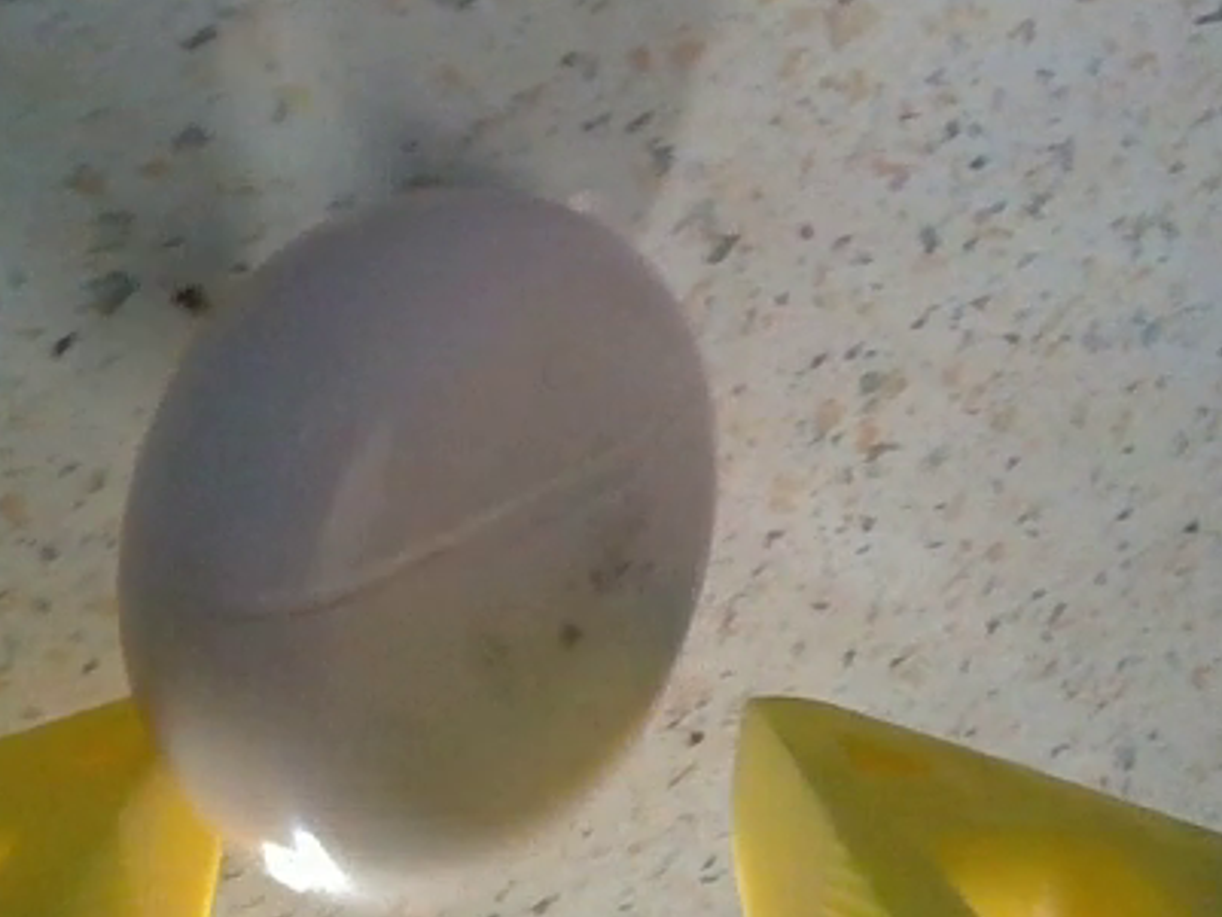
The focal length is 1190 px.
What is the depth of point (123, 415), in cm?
8.8
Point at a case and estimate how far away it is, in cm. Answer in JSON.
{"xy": [415, 519], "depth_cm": 6.6}
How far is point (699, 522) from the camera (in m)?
0.086
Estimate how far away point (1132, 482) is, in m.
0.153
